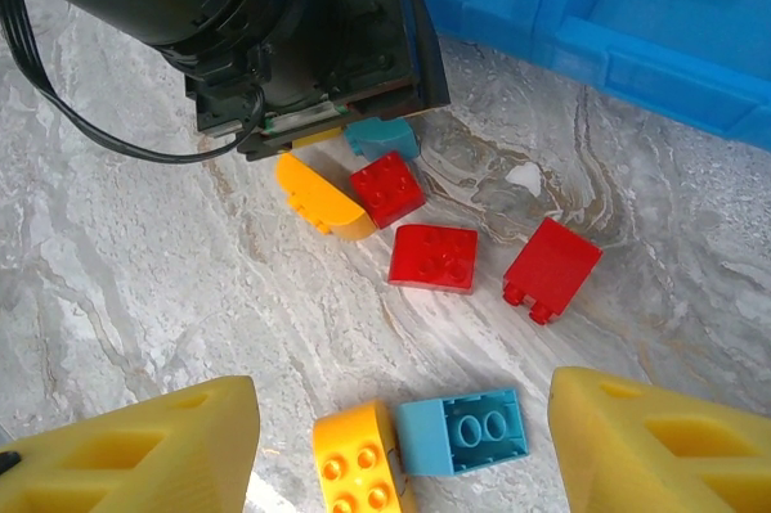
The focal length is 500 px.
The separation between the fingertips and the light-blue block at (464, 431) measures 6.2 inches.
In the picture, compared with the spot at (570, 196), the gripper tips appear lower.
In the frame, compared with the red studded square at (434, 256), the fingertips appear lower.
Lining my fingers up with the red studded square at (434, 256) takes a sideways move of 0.8 inches right.
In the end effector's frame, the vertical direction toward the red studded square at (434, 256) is down.
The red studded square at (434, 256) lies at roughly 10.5 inches from the camera.
